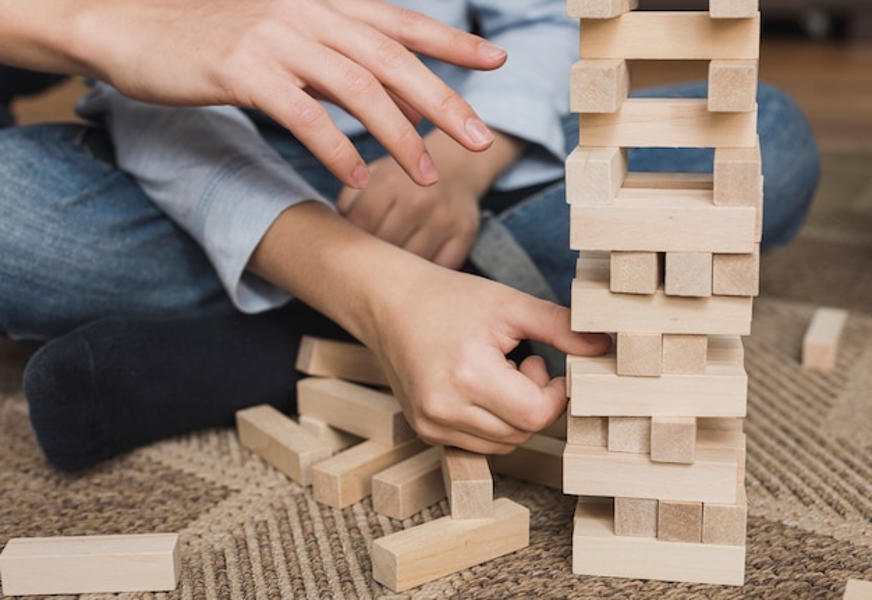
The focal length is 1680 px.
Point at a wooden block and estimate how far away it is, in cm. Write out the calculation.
Position in the image: (663, 223)
Edges: (570, 222), (755, 224)
Apparent size = √((755 - 570)² + (224 - 222)²) = 185 px
Real size ≈ 7.3 cm
Depth = focal length · real size / apparent size = 1680 · 7.3 / 185 = 66.3 cm
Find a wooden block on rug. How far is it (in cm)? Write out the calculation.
Position in the image: (648, 553)
Edges: (573, 538), (744, 574)
Apparent size = √((744 - 573)² + (574 - 538)²) = 175 px
Real size ≈ 7.3 cm
Depth = focal length · real size / apparent size = 1680 · 7.3 / 175 = 70.1 cm
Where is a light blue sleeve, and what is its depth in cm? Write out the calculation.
Position in the image: (206, 181)
Edges: (103, 84), (287, 298)
Apparent size = √((287 - 103)² + (298 - 84)²) = 282 px
Real size ≈ 14.6 cm
Depth = focal length · real size / apparent size = 1680 · 14.6 / 282 = 87.0 cm
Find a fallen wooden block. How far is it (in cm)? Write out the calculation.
Position in the image: (449, 546)
Edges: (372, 570), (528, 521)
Apparent size = √((528 - 372)² + (570 - 521)²) = 164 px
Real size ≈ 6.9 cm
Depth = focal length · real size / apparent size = 1680 · 6.9 / 164 = 70.7 cm
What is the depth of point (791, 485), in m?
0.793
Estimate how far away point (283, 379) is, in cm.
88.4
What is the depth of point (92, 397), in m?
0.822
